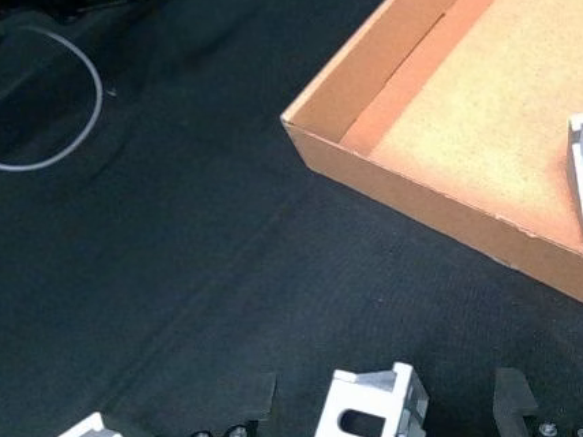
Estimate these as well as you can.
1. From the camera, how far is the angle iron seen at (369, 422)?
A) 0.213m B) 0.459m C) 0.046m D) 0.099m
A)
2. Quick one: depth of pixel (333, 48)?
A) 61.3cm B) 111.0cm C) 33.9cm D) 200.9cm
C)
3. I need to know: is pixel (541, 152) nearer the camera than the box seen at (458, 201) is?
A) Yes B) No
B)
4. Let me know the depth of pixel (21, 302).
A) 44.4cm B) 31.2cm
B)
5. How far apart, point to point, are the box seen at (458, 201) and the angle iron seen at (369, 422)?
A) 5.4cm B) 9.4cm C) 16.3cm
B)
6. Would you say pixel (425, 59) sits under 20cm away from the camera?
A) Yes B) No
B)
